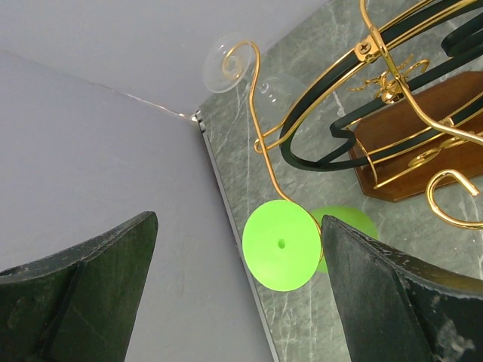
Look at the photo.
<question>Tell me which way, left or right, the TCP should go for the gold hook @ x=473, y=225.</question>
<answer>right</answer>
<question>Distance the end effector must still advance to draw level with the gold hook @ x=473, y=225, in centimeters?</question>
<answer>0.7</answer>
